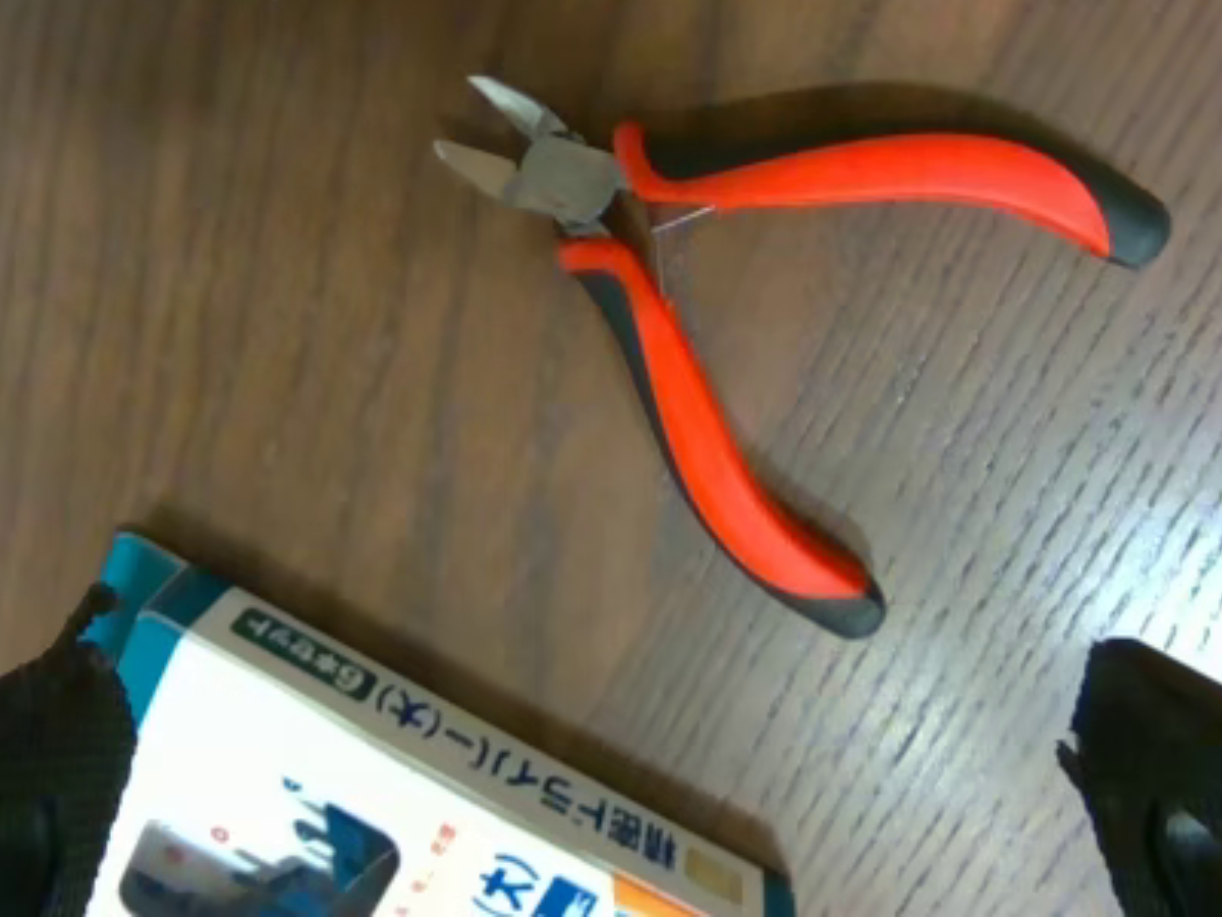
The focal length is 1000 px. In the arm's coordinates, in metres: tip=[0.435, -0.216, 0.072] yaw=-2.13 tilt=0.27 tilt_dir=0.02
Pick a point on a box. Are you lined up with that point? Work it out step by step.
Box: pixel (328, 796)
Spot straight below the gripper: (664, 469)
Offset right in the image ≈ -0.056 m
Offset up in the image ≈ -0.056 m
Image right, in the arm's axes = (cos(yaw), sin(yaw)) = (cos(-2.13), sin(-2.13)) = (-0.531, -0.848)
Image up, in the arm's axes = (-sin(yaw), cos(yaw)) = (0.848, -0.531)
Move = offset right · image right + offset up · image up = -0.056 · (-0.531, -0.848) + (-0.056) · (0.848, -0.531) = (-0.018, 0.077) m
New position = tip + move = (0.435, -0.216) + (-0.018, 0.077) = (0.417, -0.139) m
Length of the move = √((-0.018)² + 0.077²) = 0.079 m
Lined up (within 0.02 m)? 0.079 ≥ 0.02, so no
